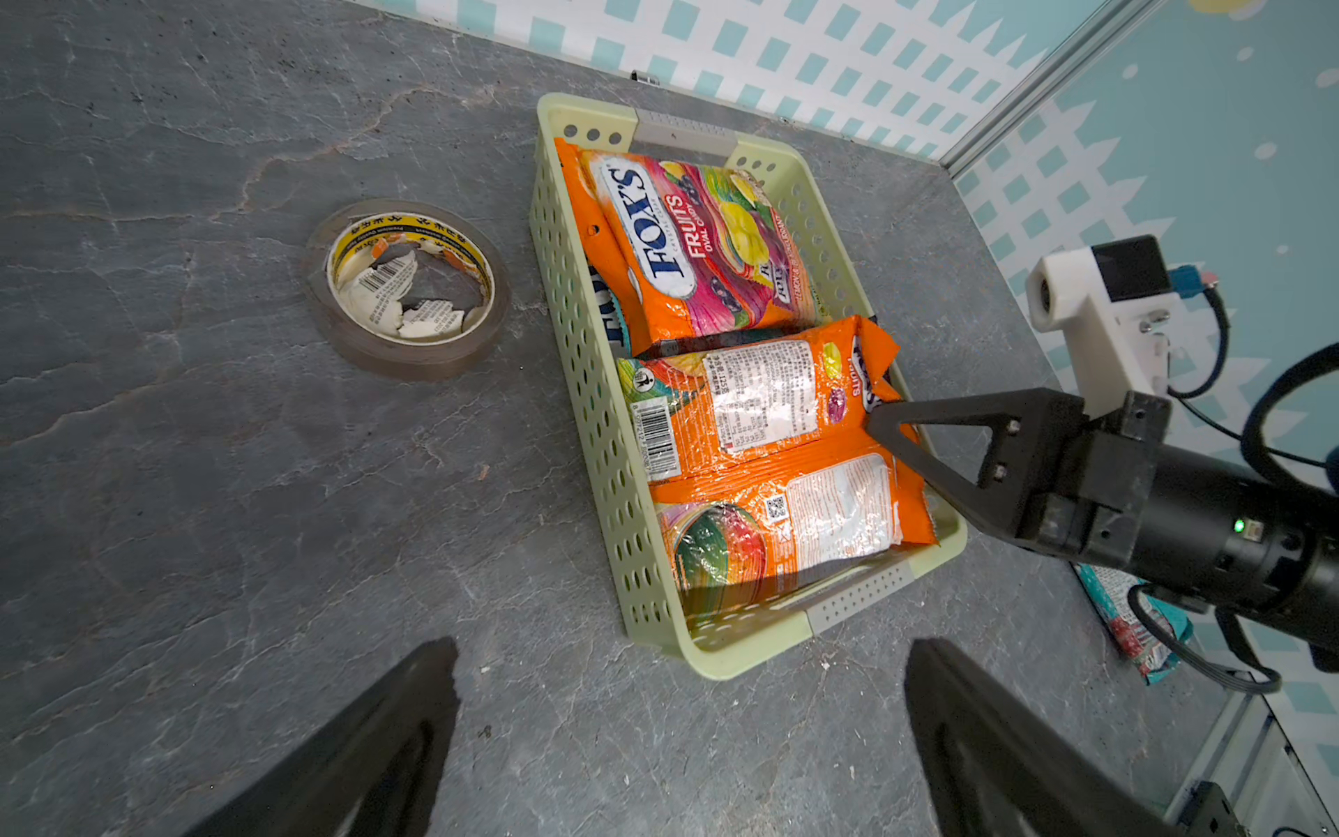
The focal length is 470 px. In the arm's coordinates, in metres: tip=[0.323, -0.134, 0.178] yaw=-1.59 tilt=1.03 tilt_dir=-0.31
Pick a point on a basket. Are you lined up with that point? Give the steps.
Basket: at (727, 643)
Where the gripper would land if it went straight down: (528, 672)
Gap right in the picture: about 0.069 m
Gap up in the picture: about 0.009 m
Picture right, in the arm's axes = (cos(yaw), sin(yaw)) = (cos(-1.59), sin(-1.59)) = (-0.019, -1.000)
Picture up, in the arm's axes = (-sin(yaw), cos(yaw)) = (1.000, -0.019)
Move = gap right * picture right + gap up * picture up = 0.069 * (-0.019, -1.000) + 0.009 * (1.000, -0.019) = (0.008, -0.069) m
Goal = tip + move = (0.323, -0.134) + (0.008, -0.069) = (0.331, -0.203) m
Distance to move = sqrt(0.008^2 + (-0.069)^2) = 0.069 m
Lined up (within 0.02 m)? 0.069 >= 0.02, so no
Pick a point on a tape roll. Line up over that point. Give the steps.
Tape roll: at (415, 358)
Where the gripper would land if it went straight down: (528, 672)
Gap right in the picture: about -0.080 m
Gap up in the picture: about 0.134 m
Picture right, in the arm's axes = (cos(yaw), sin(yaw)) = (cos(-1.59), sin(-1.59)) = (-0.019, -1.000)
Picture up, in the arm's axes = (-sin(yaw), cos(yaw)) = (1.000, -0.019)
Move = gap right * picture right + gap up * picture up = -0.080 * (-0.019, -1.000) + 0.134 * (1.000, -0.019) = (0.136, 0.077) m
Goal = tip + move = (0.323, -0.134) + (0.136, 0.077) = (0.459, -0.057) m
Distance to move = sqrt(0.136^2 + 0.077^2) = 0.156 m
Lined up already (within 0.02 m)? 0.156 >= 0.02, so no
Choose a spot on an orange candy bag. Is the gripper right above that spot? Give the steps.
Orange candy bag: at (820, 503)
Where the gripper would land if it went straight down: (528, 672)
Gap right in the picture: about 0.129 m
Gap up in the picture: about 0.073 m
Picture right, in the arm's axes = (cos(yaw), sin(yaw)) = (cos(-1.59), sin(-1.59)) = (-0.019, -1.000)
Picture up, in the arm's axes = (-sin(yaw), cos(yaw)) = (1.000, -0.019)
Move = gap right * picture right + gap up * picture up = 0.129 * (-0.019, -1.000) + 0.073 * (1.000, -0.019) = (0.071, -0.130) m
Goal = tip + move = (0.323, -0.134) + (0.071, -0.130) = (0.394, -0.264) m
Distance to move = sqrt(0.071^2 + (-0.130)^2) = 0.148 m
Lined up (within 0.02 m)? 0.148 >= 0.02, so no
